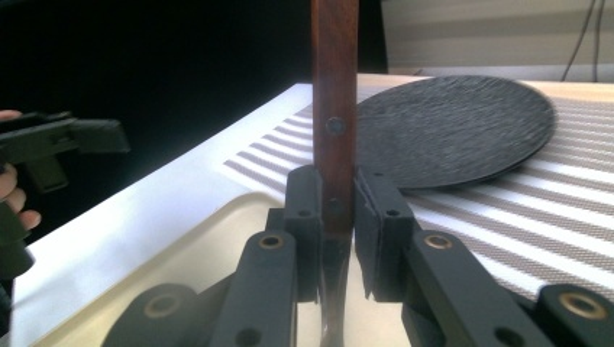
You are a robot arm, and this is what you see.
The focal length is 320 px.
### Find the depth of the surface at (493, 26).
The surface at (493, 26) is at a depth of 48.9 in.

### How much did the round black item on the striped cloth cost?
I can't tell its price from a photo.

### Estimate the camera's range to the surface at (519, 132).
The z-distance from the camera to the surface at (519, 132) is 10.6 in.

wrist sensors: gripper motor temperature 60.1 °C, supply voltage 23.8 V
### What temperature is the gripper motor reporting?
60.1 °C

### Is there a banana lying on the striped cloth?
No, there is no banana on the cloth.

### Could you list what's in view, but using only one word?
Utensils

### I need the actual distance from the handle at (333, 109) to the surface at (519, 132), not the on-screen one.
The 3D distance between the handle at (333, 109) and the surface at (519, 132) comes to 10.0 in.

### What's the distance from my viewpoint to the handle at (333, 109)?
The handle at (333, 109) appears at a camera distance of 3.4 in.

